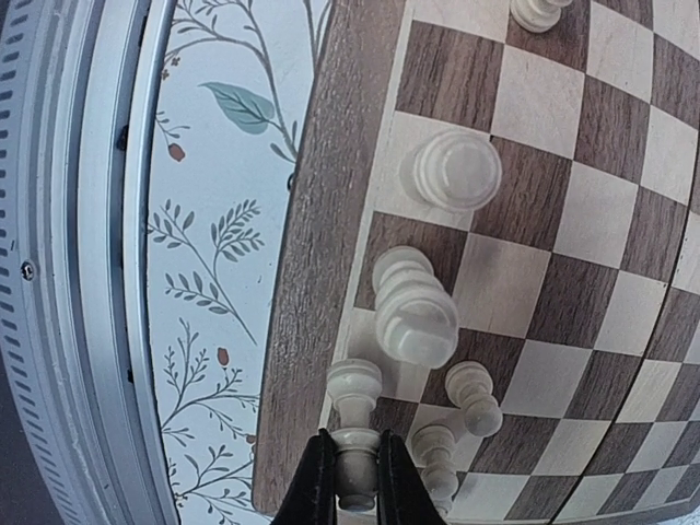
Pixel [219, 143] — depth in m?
0.132 meters.
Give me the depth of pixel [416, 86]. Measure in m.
0.101 meters.
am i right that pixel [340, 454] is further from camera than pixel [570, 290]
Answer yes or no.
No.
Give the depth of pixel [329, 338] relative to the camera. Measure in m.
0.119 meters.
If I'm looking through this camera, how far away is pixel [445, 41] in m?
0.097 meters.
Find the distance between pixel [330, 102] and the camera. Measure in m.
0.104 meters.
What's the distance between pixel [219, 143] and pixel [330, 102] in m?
0.052 meters.
